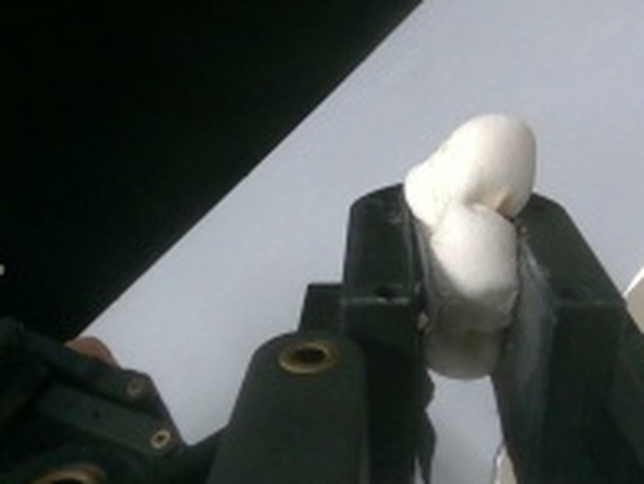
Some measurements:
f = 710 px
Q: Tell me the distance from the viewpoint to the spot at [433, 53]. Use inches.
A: 19.0 inches
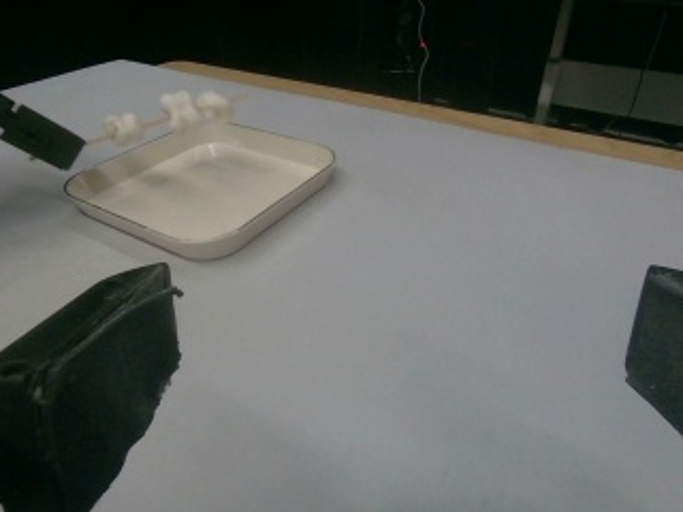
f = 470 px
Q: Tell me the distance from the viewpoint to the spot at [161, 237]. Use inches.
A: 10.7 inches
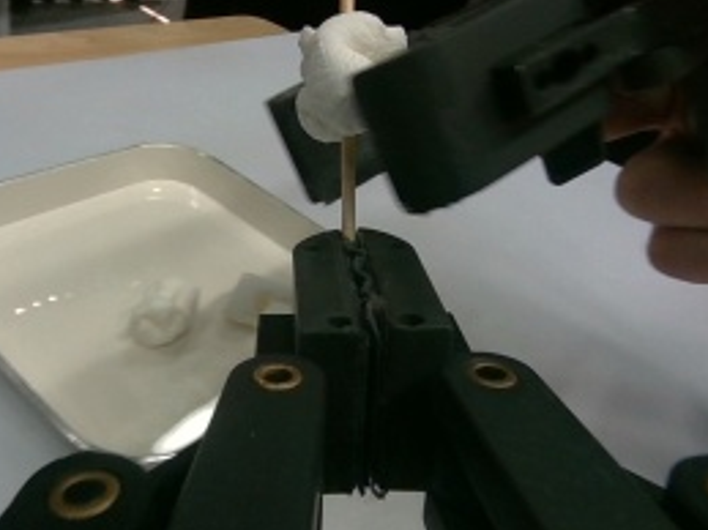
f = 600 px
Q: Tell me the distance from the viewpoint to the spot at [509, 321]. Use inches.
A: 11.8 inches
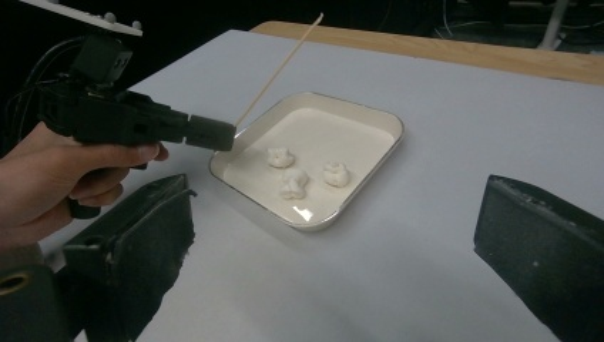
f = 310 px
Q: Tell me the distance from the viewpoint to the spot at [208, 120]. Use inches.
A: 10.3 inches
